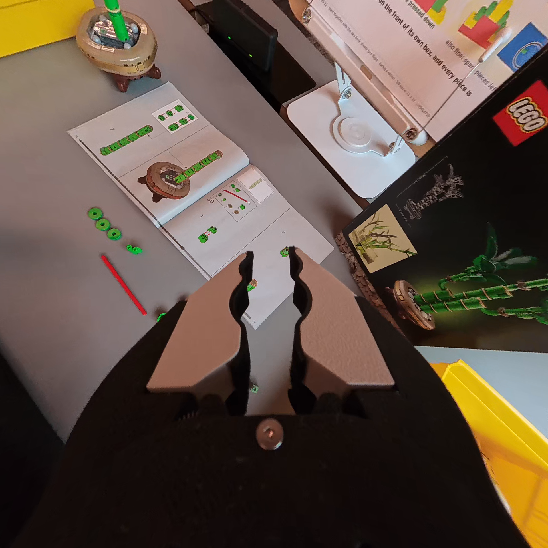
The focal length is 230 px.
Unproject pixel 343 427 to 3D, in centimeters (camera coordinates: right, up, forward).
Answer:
(1.5, -3.4, 5.1)

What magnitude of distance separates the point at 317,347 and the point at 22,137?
48.3cm

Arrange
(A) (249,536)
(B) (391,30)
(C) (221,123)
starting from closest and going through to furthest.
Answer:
1. (A) (249,536)
2. (B) (391,30)
3. (C) (221,123)

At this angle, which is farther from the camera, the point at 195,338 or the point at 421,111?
the point at 421,111

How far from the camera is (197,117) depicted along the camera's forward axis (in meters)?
0.38

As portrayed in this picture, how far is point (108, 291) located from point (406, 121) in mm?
408

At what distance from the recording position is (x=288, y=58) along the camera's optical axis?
1.463 ft

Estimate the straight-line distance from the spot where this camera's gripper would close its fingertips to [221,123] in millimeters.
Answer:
340

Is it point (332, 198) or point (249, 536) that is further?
point (332, 198)

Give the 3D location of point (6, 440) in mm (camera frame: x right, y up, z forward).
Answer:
(-260, -162, 223)

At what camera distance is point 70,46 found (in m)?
0.36

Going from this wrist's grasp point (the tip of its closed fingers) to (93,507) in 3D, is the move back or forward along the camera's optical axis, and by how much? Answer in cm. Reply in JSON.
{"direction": "back", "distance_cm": 11.3}

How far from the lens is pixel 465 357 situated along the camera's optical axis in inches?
14.27

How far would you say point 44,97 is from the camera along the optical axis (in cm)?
33.6

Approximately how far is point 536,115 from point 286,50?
48.1cm

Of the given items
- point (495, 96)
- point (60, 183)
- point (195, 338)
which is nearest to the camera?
point (195, 338)

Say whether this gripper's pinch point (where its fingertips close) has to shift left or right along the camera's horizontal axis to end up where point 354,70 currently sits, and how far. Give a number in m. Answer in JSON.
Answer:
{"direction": "right", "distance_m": 0.094}

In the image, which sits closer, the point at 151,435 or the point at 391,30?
the point at 151,435

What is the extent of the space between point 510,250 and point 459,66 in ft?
0.62

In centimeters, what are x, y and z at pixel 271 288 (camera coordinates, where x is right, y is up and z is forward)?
(-0.4, -2.2, 33.1)

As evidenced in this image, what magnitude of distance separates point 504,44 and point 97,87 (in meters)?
0.51

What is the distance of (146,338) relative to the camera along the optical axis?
0.08 meters

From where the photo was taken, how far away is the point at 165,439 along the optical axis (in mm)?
49

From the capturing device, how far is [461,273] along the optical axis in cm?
21.6

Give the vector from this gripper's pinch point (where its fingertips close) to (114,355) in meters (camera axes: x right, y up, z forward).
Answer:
(-0.190, -0.111, 0.122)

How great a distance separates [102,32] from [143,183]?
21.1cm

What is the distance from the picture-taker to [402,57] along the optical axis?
0.25 m
